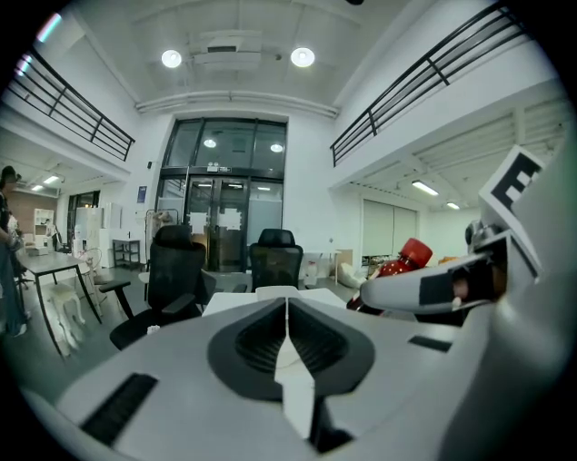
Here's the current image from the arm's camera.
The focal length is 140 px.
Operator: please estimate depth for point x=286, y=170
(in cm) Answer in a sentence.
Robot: In this image, the depth of point x=286, y=170 is roughly 329.4 centimetres.
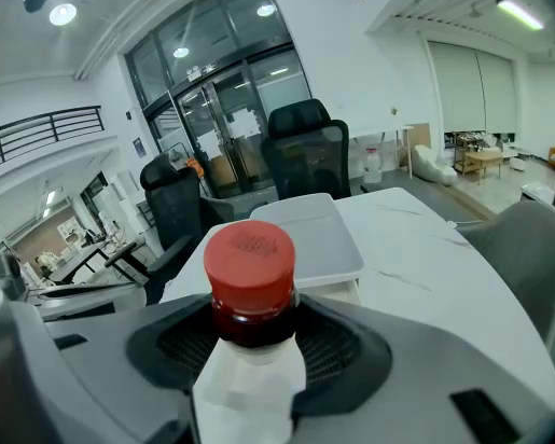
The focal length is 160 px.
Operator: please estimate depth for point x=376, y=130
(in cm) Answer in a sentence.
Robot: In this image, the depth of point x=376, y=130 is roughly 201.2 centimetres.
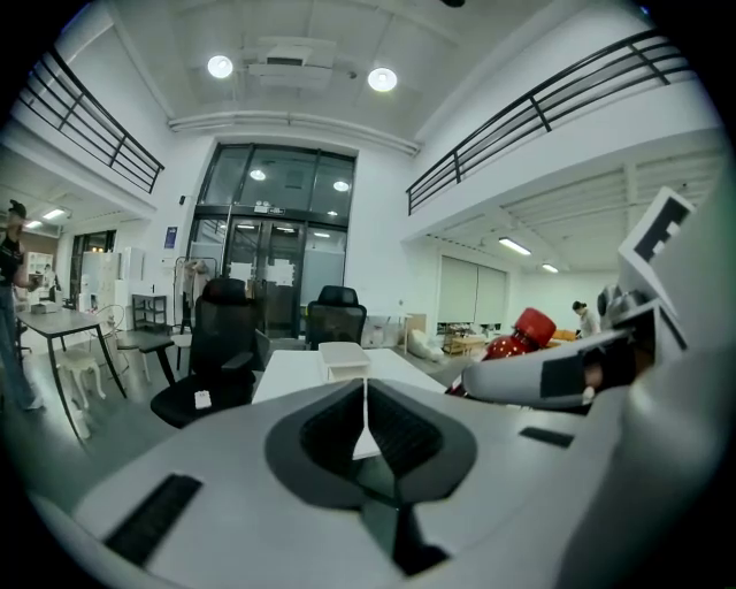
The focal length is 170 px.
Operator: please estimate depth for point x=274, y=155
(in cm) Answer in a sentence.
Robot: In this image, the depth of point x=274, y=155 is roughly 308.4 centimetres.
